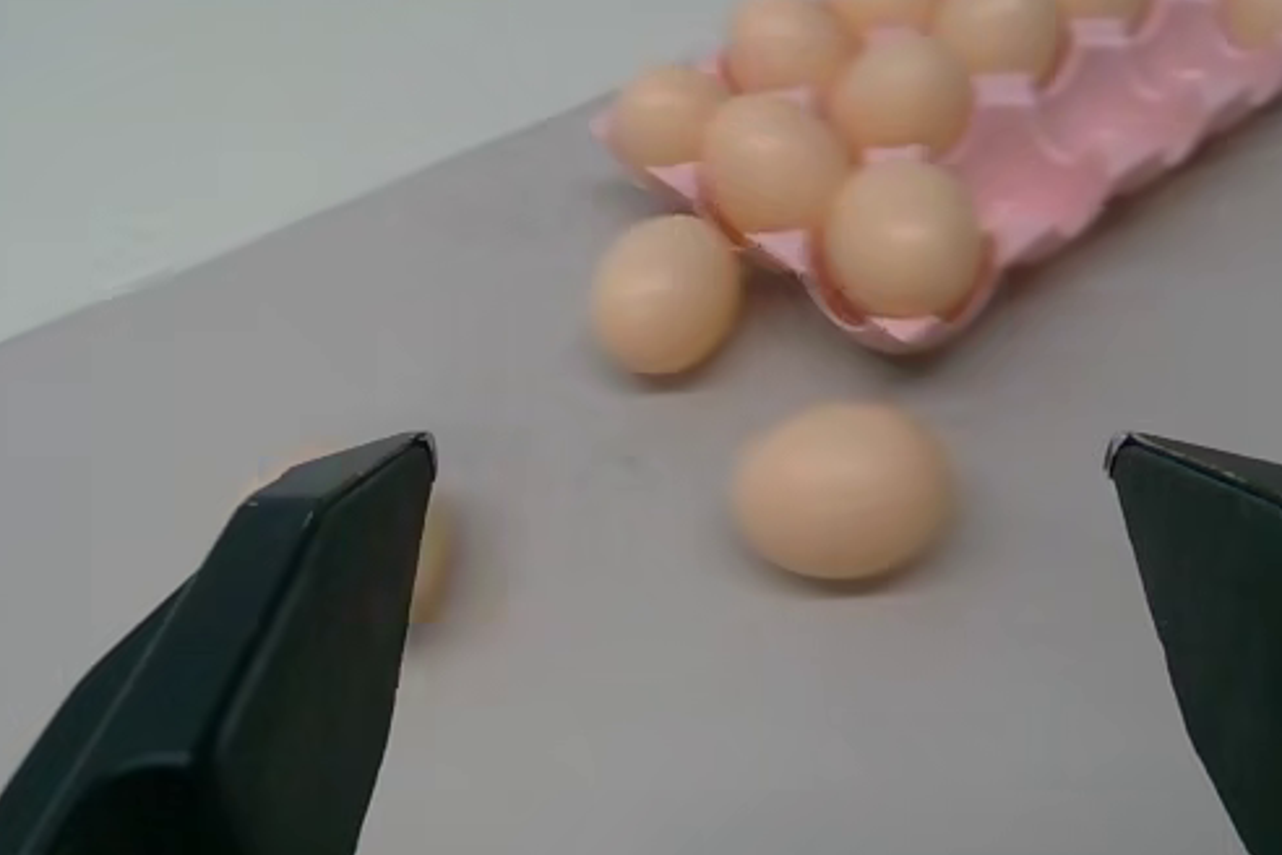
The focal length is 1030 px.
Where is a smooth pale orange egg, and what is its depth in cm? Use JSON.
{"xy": [769, 160], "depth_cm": 26.5}
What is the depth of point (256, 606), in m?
0.067
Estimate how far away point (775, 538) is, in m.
0.209
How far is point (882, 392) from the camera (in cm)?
25.3
